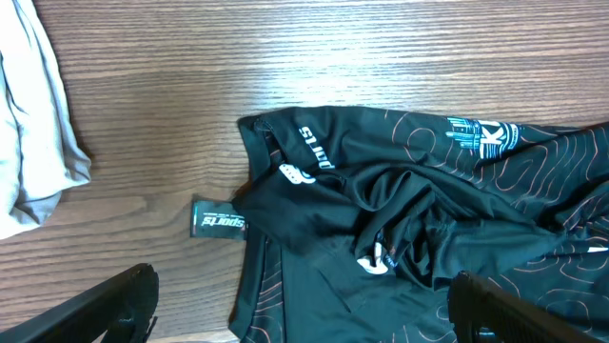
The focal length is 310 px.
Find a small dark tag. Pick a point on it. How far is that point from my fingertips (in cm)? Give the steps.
Where the fingertips would meet: pixel (302, 282), depth ≈ 9.5 cm
Small dark tag: pixel (219, 223), depth ≈ 24.6 cm
Forward = object depth - fingertip depth = 24.6 - 9.5 = 15.1 cm
Right of the fingertips ≈ -6.7 cm
Down from the fingertips ≈ 0.7 cm
Total distance = sqrt(forward^2 + right^2 + down^2) = sqrt(15.1^2 + (-6.7)^2 + 0.7^2) = 16.5 cm
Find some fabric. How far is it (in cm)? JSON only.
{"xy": [474, 194], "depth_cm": 25.7}
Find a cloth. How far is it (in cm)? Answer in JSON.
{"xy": [45, 165], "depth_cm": 19.0}
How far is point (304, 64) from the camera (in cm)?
23.4
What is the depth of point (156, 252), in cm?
24.4
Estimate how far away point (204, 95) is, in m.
0.228
